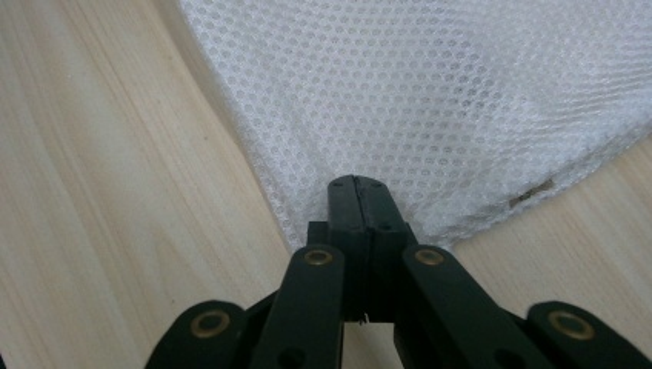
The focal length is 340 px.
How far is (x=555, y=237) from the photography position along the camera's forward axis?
0.364 ft

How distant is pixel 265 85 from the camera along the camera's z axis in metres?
0.11

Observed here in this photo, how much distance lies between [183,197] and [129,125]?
35 millimetres

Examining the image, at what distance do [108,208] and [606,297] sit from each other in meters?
0.17

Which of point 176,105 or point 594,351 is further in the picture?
point 176,105

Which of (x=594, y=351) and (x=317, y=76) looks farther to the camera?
(x=317, y=76)

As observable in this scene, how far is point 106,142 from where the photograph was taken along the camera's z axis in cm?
12.4

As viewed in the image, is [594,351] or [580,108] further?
[580,108]

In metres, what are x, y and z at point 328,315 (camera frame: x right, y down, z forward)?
(0.000, 0.019, 0.049)

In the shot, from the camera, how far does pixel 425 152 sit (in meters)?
0.10

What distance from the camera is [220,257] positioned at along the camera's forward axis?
116 mm

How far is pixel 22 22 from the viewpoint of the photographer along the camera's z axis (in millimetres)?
133

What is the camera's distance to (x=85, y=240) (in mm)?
119

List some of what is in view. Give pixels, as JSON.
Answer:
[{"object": "white mesh cloth", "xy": [431, 93]}]

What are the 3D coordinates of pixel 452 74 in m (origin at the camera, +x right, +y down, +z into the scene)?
(0.040, -0.035, 0.105)

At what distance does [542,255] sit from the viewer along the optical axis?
0.11 metres

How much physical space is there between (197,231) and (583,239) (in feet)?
0.43

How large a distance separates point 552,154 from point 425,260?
2.60 inches
